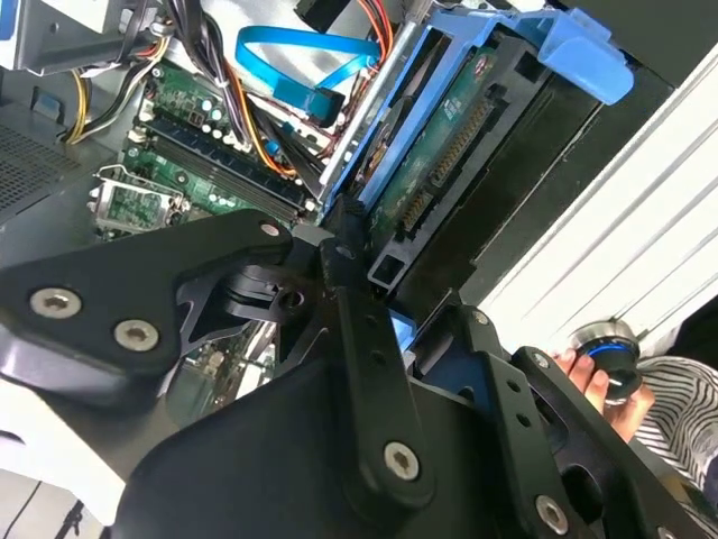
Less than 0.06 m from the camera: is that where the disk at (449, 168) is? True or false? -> False
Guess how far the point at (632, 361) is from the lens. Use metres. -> About 0.426 m
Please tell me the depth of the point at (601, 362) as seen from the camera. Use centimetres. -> About 42.9 cm
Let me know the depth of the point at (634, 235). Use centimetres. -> About 39.9 cm
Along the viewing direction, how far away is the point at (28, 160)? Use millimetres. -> About 319 mm
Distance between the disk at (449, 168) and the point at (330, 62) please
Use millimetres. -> About 267 mm
